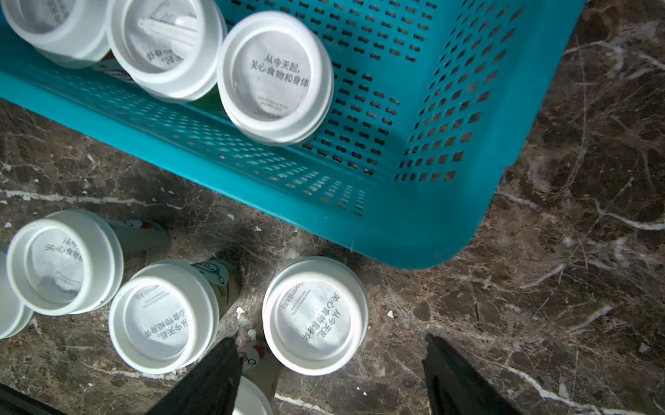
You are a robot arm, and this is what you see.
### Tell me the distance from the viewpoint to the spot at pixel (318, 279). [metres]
0.147 metres

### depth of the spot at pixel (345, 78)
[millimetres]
212 millimetres

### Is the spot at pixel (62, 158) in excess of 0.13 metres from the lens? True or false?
true

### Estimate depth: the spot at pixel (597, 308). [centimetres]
20.9 centimetres

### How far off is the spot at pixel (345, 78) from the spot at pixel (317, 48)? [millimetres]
81 millimetres

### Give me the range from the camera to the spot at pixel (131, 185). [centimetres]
23.5 centimetres

